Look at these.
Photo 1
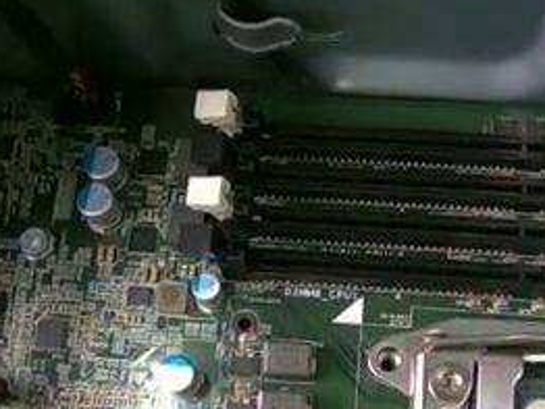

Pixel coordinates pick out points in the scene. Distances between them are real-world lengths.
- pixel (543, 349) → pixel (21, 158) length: 13 cm
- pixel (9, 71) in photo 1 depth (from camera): 20 cm
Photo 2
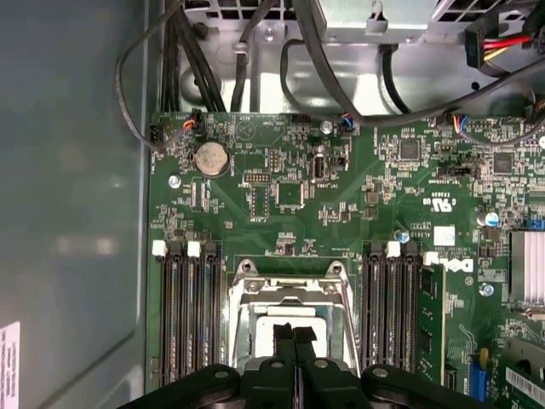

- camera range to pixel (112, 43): 17 cm
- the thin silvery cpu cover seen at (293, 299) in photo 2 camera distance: 20 cm
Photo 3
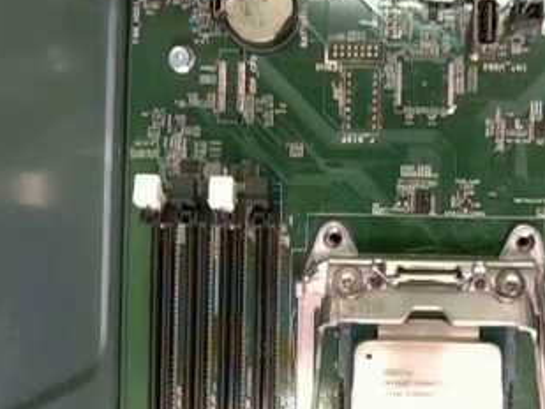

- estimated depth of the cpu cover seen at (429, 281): 19 cm
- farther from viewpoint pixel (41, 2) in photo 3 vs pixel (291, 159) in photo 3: pixel (291, 159) in photo 3
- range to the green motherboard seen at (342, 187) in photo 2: 21 cm
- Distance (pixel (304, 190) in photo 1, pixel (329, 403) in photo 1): 5 cm
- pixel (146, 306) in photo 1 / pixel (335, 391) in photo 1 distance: 5 cm
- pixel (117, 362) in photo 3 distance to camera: 21 cm
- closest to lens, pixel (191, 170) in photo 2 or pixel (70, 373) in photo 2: pixel (70, 373) in photo 2
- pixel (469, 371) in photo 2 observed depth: 21 cm
